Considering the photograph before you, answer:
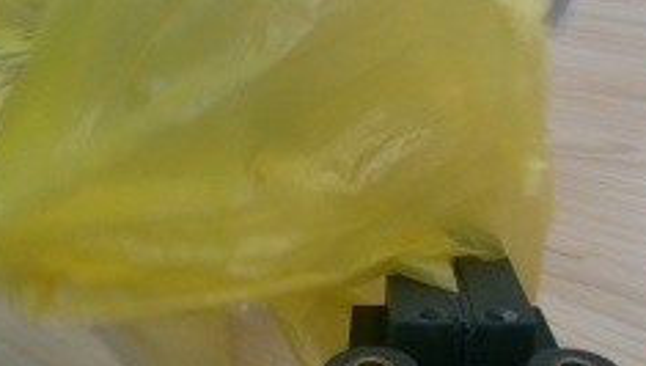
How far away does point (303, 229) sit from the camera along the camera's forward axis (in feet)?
0.32

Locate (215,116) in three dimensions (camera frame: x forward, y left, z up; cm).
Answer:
(9.8, 1.7, 1.0)

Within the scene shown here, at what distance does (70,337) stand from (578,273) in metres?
0.24

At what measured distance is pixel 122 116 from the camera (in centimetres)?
10.2

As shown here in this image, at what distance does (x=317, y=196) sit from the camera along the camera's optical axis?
0.317 ft

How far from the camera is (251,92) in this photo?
98mm

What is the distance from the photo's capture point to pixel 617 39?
42.4 cm

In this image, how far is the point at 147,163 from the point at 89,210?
0.49 inches

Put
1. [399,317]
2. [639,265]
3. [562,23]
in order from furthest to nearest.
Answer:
[562,23]
[639,265]
[399,317]

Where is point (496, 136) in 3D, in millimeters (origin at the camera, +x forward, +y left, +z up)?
(99, -29, 8)

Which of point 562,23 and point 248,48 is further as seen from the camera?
point 562,23

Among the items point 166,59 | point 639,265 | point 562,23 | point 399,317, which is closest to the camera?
point 399,317

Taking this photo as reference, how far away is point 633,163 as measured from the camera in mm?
315

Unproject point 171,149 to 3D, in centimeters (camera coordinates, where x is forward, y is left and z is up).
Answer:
(9.9, 2.4, 0.5)

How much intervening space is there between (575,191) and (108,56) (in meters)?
0.27

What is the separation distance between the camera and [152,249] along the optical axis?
100 mm

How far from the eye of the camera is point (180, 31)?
0.10 m

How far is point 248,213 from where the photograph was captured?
9.7 centimetres

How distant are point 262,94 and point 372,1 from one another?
0.073 ft

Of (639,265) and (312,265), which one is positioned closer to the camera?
(312,265)

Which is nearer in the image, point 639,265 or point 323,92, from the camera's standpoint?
point 323,92

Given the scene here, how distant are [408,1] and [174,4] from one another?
3.7cm
